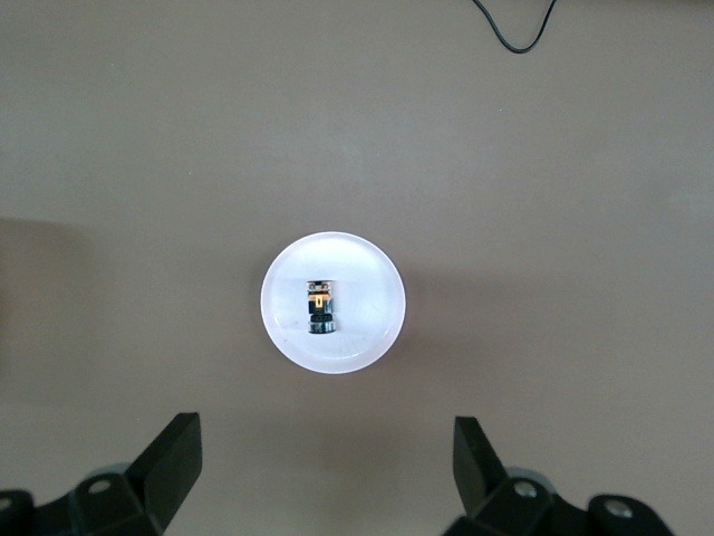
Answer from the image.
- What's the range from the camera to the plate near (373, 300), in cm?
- approx. 56.4 centimeters
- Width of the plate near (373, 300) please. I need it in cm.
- approx. 18.8 centimeters
